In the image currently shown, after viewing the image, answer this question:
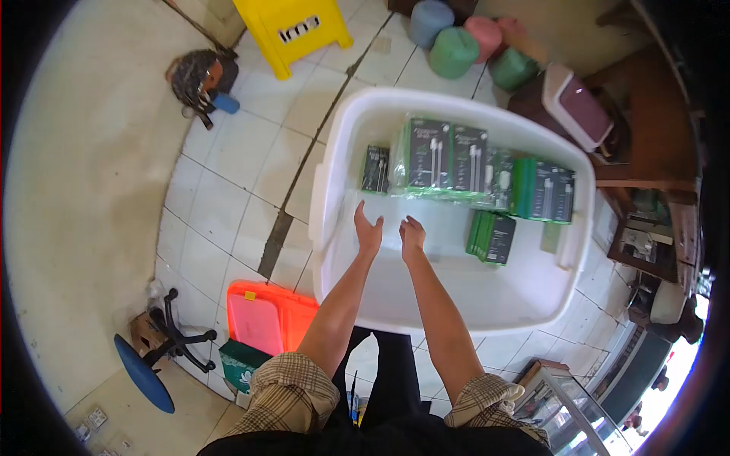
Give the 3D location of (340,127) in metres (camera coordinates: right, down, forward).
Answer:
(-0.042, -0.180, 0.433)

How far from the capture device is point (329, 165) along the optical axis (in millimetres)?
441

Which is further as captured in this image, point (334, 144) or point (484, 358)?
point (484, 358)

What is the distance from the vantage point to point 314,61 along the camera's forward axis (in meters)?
0.79

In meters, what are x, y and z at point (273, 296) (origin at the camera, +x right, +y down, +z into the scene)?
(-0.374, 0.324, 0.892)

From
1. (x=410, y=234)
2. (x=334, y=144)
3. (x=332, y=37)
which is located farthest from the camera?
(x=332, y=37)

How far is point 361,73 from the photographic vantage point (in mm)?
804

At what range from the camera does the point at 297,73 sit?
0.80m

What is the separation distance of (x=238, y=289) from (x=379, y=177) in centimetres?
75.8

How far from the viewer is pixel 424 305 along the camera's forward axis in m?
0.37

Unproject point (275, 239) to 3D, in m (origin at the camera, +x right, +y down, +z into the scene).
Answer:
(-0.345, 0.079, 0.882)

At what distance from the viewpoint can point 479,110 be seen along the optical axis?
48.2cm

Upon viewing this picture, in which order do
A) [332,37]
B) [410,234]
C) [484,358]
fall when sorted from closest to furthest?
1. [410,234]
2. [332,37]
3. [484,358]

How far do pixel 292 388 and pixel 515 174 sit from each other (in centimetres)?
67.8

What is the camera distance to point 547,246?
1.844ft

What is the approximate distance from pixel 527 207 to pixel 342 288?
503 mm

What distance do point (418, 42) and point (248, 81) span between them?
0.75 m

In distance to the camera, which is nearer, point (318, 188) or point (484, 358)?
point (318, 188)

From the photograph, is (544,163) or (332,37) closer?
(544,163)

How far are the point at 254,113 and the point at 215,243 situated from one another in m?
0.59

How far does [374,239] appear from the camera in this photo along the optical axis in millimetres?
488

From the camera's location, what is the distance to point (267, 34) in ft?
1.77

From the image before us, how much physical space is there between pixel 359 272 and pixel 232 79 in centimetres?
101.0
